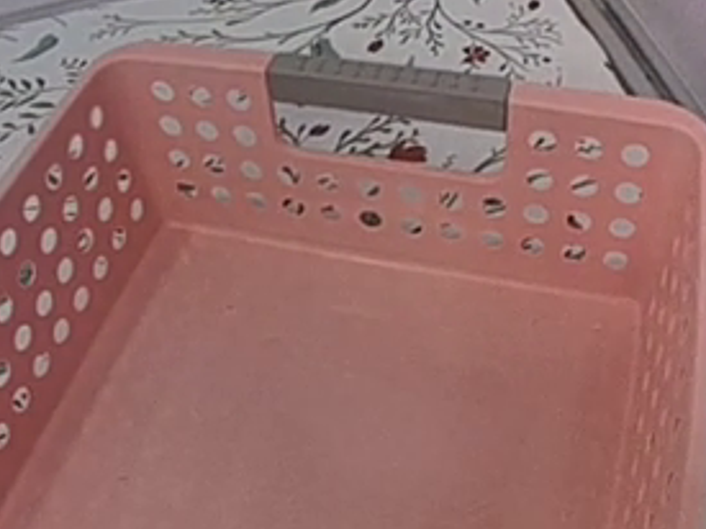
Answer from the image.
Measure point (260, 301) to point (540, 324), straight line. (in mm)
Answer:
101mm
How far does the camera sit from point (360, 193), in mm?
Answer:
306mm
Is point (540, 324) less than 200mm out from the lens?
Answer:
no
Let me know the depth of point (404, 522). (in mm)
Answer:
261mm
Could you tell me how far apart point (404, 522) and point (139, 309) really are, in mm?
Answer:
129mm
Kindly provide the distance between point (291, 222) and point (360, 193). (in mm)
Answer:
34mm
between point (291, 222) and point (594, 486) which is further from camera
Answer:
point (291, 222)
